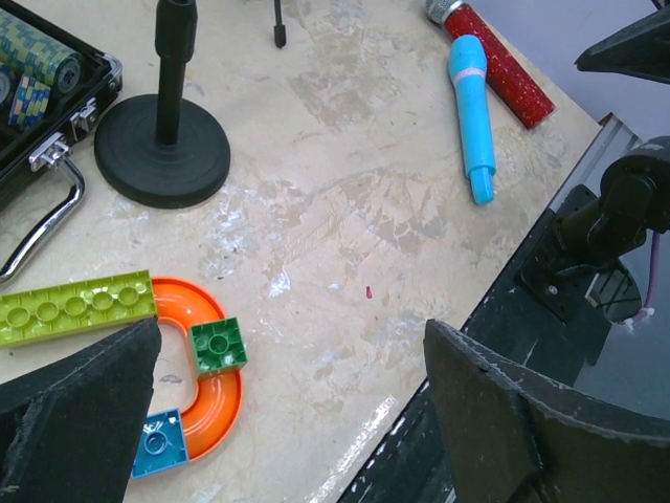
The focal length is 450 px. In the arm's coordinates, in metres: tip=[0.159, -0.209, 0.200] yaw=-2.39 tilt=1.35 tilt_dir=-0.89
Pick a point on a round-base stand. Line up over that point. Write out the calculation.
Round-base stand: at (169, 177)
Going straight down, the gripper lands at: (215, 414)
Offset right in the image ≈ -0.057 m
Offset up in the image ≈ 0.175 m
Image right, in the arm's axes = (cos(yaw), sin(yaw)) = (cos(-2.39), sin(-2.39)) = (-0.731, -0.683)
Image up, in the arm's axes = (-sin(yaw), cos(yaw)) = (0.683, -0.731)
Move = offset right × image right + offset up × image up = -0.057 × (-0.731, -0.683) + 0.175 × (0.683, -0.731) = (0.161, -0.089) m
New position = tip + move = (0.159, -0.209) + (0.161, -0.089) = (0.320, -0.298) m
Length of the move = √(0.161² + (-0.089)²) = 0.184 m
Lined up to begin with (within 0.02 m)? 0.184 ≥ 0.02, so no
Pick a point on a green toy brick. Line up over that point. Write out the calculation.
Green toy brick: at (36, 314)
Going straight down, the gripper lands at: (215, 414)
Offset right in the image ≈ -0.118 m
Offset up in the image ≈ 0.050 m
Image right, in the arm's axes = (cos(yaw), sin(yaw)) = (cos(-2.39), sin(-2.39)) = (-0.731, -0.683)
Image up, in the arm's axes = (-sin(yaw), cos(yaw)) = (0.683, -0.731)
Move = offset right × image right + offset up × image up = -0.118 × (-0.731, -0.683) + 0.050 × (0.683, -0.731) = (0.120, 0.044) m
New position = tip + move = (0.159, -0.209) + (0.120, 0.044) = (0.279, -0.165) m
Length of the move = √(0.120² + 0.044²) = 0.128 m
Lined up to begin with (within 0.02 m)? 0.128 ≥ 0.02, so no
